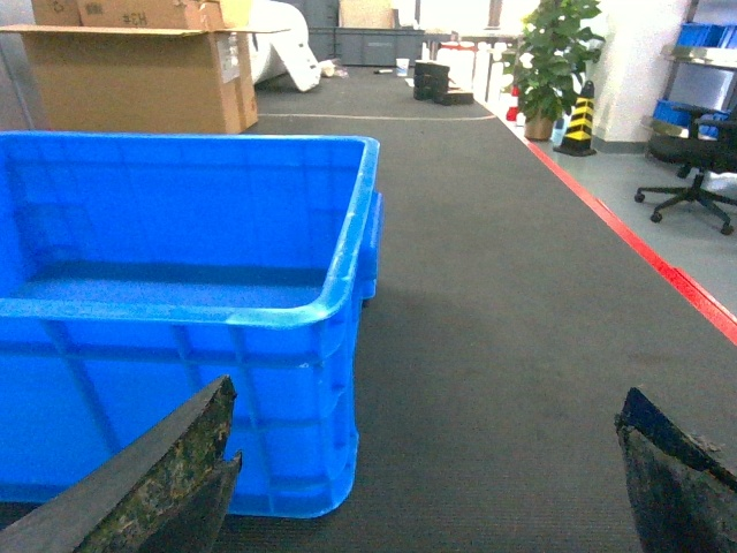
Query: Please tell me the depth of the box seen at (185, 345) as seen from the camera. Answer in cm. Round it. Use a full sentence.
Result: The box seen at (185, 345) is at a depth of 22 cm.
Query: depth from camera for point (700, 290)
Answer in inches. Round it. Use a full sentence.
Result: Looking through the camera, point (700, 290) is about 22 in away.
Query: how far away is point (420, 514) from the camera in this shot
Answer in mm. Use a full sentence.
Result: From the viewpoint of this photo, point (420, 514) is 305 mm away.
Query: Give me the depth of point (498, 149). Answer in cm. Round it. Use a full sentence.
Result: Point (498, 149) appears at a camera distance of 111 cm.
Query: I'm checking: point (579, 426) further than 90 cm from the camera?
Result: no
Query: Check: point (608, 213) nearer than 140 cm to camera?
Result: yes
